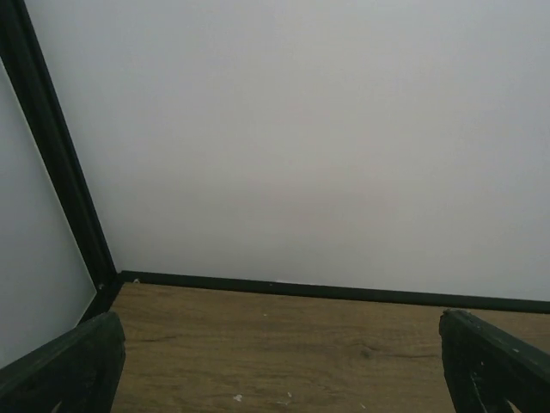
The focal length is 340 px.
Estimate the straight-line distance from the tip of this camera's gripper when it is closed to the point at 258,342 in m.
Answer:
0.406

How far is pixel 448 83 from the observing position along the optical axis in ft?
1.231

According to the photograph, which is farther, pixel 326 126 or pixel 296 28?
pixel 326 126

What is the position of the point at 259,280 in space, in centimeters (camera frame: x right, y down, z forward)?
(-3.2, 12.3, 58.1)

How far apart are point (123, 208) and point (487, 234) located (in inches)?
21.61

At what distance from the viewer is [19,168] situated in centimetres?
40.1

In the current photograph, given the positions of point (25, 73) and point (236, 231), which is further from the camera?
point (236, 231)

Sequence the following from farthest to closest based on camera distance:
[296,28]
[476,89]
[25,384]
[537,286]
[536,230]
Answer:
1. [537,286]
2. [536,230]
3. [476,89]
4. [296,28]
5. [25,384]

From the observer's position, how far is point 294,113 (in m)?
0.407

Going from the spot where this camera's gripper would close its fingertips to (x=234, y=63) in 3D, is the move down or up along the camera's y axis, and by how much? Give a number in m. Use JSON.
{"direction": "up", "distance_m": 0.199}

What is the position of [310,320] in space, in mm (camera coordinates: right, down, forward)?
(48, 166, 502)

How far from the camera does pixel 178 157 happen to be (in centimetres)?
45.3

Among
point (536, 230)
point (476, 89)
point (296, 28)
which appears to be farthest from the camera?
point (536, 230)

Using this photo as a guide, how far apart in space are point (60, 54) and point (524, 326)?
731 millimetres

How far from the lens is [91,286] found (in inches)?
22.23

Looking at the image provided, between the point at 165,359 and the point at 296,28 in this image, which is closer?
the point at 296,28

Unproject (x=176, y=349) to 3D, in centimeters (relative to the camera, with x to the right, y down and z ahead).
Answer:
(-13.9, 19.0, 45.5)

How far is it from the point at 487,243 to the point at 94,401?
557 millimetres

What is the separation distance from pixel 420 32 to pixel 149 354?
0.507 meters

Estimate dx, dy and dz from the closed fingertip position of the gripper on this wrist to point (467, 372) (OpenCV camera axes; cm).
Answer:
(4.6, 0.5, -1.3)

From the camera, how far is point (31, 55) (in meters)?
0.373

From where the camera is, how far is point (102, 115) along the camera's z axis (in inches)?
16.74

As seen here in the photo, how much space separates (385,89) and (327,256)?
268 millimetres

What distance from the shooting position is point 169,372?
0.429m

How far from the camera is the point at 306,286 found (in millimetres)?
572

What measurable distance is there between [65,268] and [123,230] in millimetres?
96

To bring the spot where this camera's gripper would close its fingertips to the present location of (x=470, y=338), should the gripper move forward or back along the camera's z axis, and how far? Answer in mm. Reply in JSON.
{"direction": "back", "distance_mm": 17}
